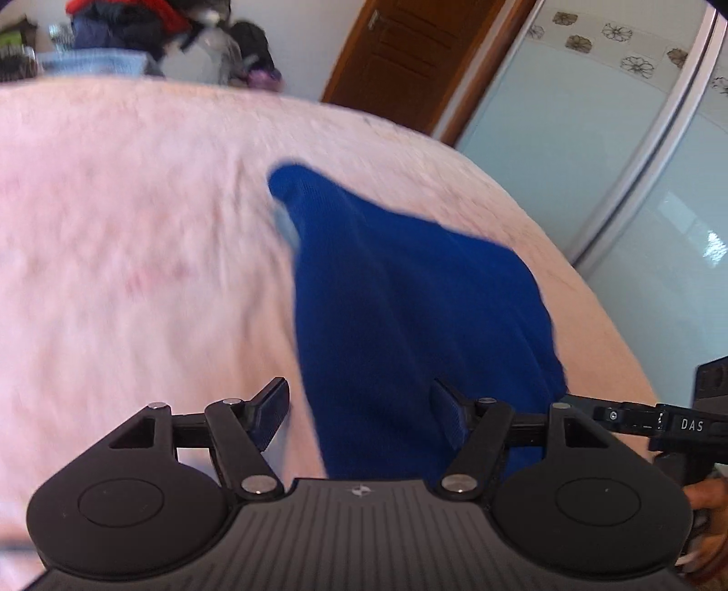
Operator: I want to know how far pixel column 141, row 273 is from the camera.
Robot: Depth: 17.4 cm.
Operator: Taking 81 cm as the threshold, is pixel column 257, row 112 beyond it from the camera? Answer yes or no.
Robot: No
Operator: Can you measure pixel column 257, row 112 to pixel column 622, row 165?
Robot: I get 87.0 cm.
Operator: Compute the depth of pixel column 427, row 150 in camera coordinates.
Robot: The depth is 61.5 cm.
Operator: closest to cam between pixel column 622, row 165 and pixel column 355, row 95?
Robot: Going with pixel column 622, row 165.
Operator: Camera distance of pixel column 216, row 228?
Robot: Somewhere near 22.8 cm.
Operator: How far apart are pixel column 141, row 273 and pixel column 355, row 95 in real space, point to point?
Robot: Around 234.7 cm.
